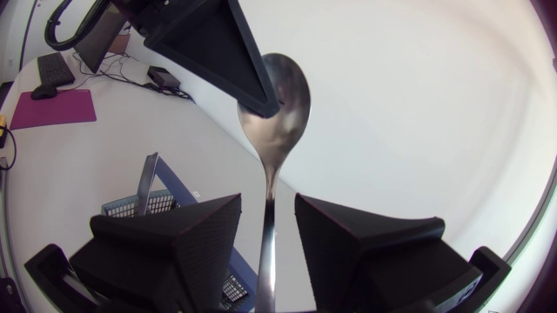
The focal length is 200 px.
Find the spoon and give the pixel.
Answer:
(291, 104)

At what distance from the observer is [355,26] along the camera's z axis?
1.951 ft

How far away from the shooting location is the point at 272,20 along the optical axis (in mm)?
746

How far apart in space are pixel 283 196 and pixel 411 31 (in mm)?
787

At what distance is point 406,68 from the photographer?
532 millimetres

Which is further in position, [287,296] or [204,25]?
[287,296]

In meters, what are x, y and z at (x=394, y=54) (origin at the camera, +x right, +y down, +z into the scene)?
(0.439, -0.327, 0.545)

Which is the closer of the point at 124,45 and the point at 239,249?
the point at 239,249

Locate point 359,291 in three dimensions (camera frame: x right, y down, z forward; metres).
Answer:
(0.021, 0.035, 0.035)

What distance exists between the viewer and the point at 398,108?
569mm

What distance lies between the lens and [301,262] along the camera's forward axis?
461 mm

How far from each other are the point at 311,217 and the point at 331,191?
2.247ft

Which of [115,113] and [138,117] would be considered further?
[138,117]

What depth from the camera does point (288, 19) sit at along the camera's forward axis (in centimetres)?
71.4

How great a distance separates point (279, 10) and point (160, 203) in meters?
0.851

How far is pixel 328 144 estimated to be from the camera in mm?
703

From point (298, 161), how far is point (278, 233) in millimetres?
319

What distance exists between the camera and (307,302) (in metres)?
0.348
